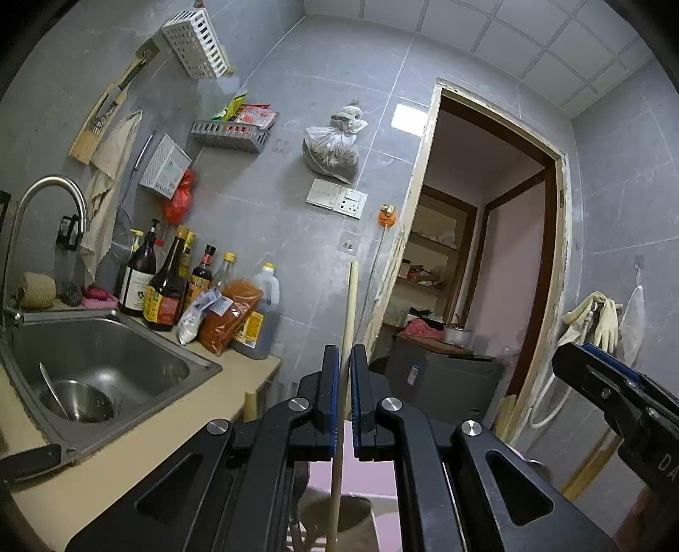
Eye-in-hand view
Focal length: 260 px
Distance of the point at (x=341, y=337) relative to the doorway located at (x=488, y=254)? It comes to 1561 millimetres.
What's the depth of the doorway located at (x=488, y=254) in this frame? Approximately 1757 millimetres.
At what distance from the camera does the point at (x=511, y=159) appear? It's about 1467 millimetres away.
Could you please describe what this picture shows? A black two-fingered gripper holds a thin, light-coloured stick upright in a grey-tiled kitchen with a sink, a counter of bottles and a doorway.
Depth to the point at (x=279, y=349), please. I'd estimate 735 millimetres.
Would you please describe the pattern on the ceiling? The ceiling has a grid of pale square panels.
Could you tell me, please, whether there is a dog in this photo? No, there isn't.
